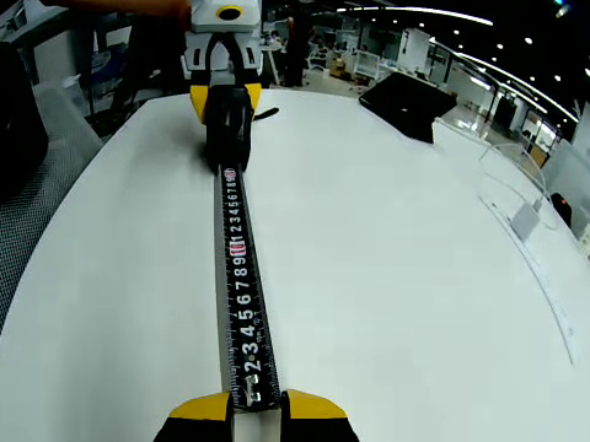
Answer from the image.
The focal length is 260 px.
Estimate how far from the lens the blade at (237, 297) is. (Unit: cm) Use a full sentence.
The camera sees the blade at (237, 297) at a depth of 14.2 cm.
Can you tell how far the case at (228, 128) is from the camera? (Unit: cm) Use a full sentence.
The case at (228, 128) sits 23.0 cm from the camera.
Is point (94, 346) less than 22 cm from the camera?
Yes.
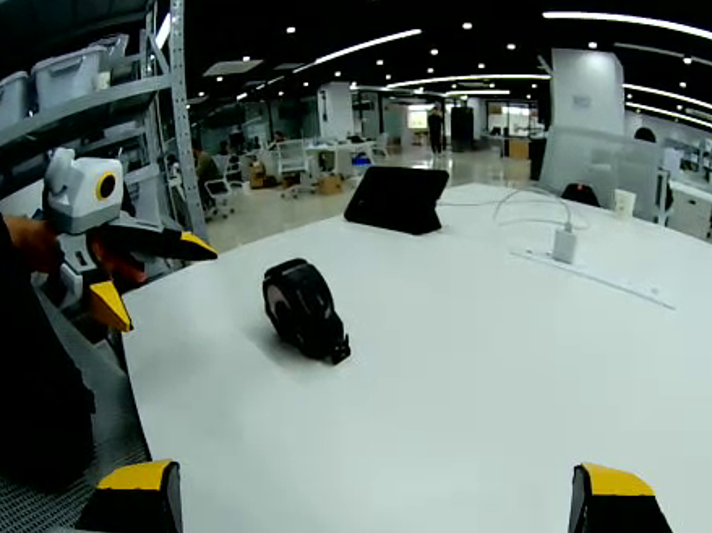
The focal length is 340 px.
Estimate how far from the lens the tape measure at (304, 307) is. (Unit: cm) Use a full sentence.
The camera sees the tape measure at (304, 307) at a depth of 31.2 cm.
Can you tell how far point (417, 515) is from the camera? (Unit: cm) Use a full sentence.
Point (417, 515) sits 16.6 cm from the camera.
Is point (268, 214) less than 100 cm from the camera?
No.
